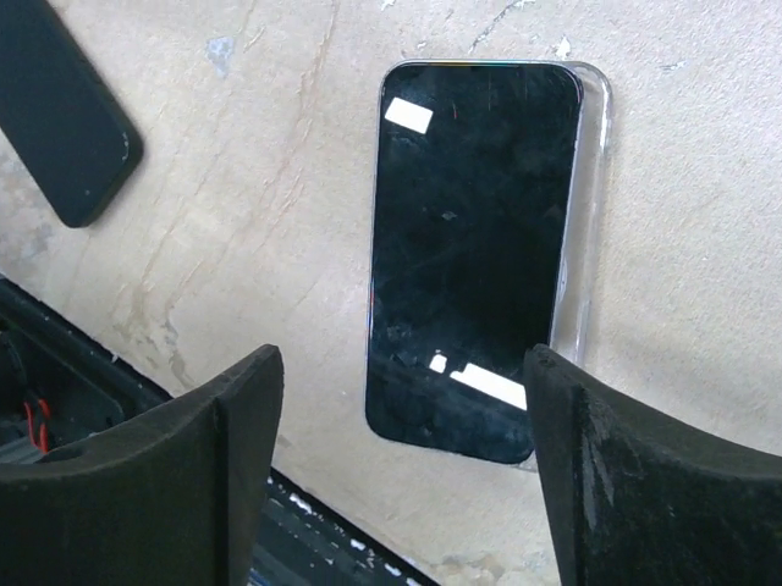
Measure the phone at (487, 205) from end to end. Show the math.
Actual size ~ 14.3 cm
Opposite edges: (472, 456), (497, 62)
Apparent size = sqrt((497 - 472)**2 + (456 - 62)**2) = 395 px
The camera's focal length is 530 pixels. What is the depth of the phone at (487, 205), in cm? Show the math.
Distance = focal length * actual size / apparent size = 530 * 14.3 / 395 = 19.2 cm
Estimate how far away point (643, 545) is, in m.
0.076
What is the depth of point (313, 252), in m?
0.240
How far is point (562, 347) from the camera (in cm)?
20.2
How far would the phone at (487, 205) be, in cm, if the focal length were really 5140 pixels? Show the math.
Distance = focal length * actual size / apparent size = 5140 * 14.3 / 395 = 186.1 cm
